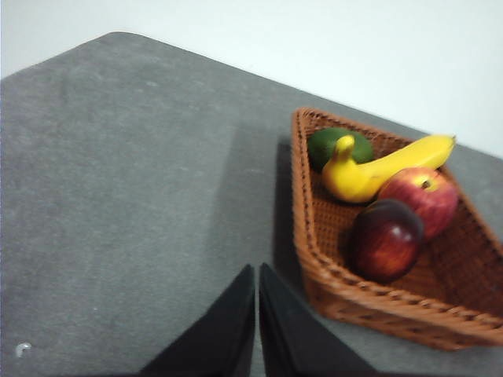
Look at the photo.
Input: What is the forward (approach-axis) distance from the jaw tips to the yellow banana @ (376, 169)?
Output: About 25.4 centimeters, forward only.
Input: Measured only along the gripper's pointing direction, how far away from the fingertips is the green fruit @ (326, 144)?
Output: 28.9 centimeters from the fingertips.
Input: Distance from the jaw tips to the brown wicker basket @ (302, 204) along the approach axis?
Output: Approx. 14.1 centimeters.
Input: how far to the plum @ (387, 239) from the fingertips
Output: That's about 17.9 centimeters.
Input: What's the distance from the claw tips to the red apple @ (420, 195)?
Output: That's about 25.1 centimeters.
Input: Where does the brown wicker basket @ (302, 204) sit laterally compared with the fingertips?
Output: Approximately 3.3 centimeters to the right.
